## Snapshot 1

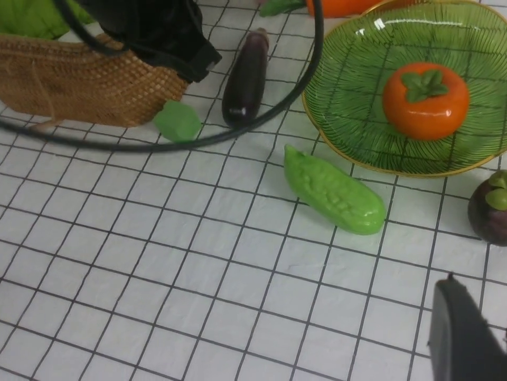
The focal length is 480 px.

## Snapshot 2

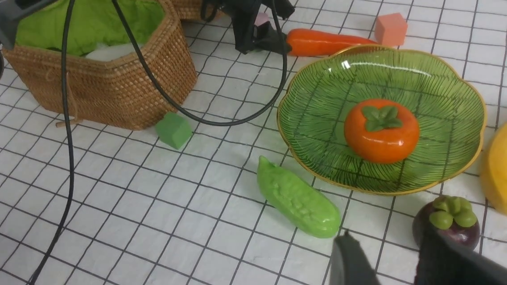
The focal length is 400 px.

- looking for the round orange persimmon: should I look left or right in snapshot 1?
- right
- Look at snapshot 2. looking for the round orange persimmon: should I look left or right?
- right
